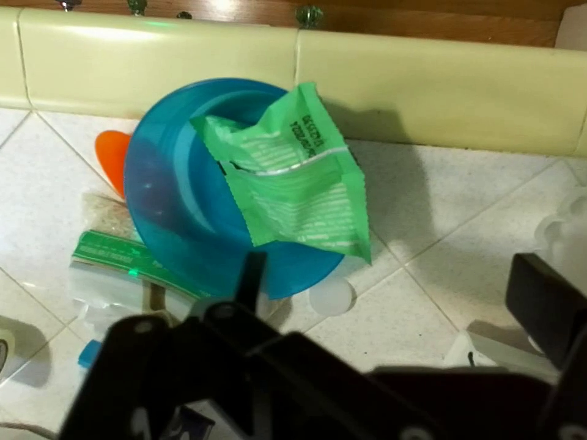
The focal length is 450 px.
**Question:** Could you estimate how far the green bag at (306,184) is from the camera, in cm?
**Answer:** 20.9 cm

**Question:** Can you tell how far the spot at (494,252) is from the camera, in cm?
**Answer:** 27.1 cm

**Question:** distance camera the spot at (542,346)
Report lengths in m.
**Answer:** 0.137 m

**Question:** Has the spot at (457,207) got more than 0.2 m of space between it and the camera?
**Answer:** yes

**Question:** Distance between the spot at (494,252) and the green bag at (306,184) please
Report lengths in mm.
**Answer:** 137 mm

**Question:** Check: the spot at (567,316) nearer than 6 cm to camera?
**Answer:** no

